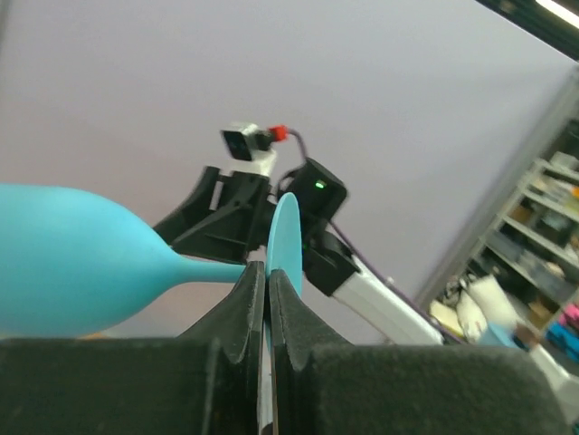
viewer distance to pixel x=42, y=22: 667 mm
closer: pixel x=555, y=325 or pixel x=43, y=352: pixel x=43, y=352
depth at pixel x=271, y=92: 740 mm
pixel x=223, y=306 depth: 98 mm
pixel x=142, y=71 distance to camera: 709 mm
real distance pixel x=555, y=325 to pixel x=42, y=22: 4459 mm
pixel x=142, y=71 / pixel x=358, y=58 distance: 400 mm
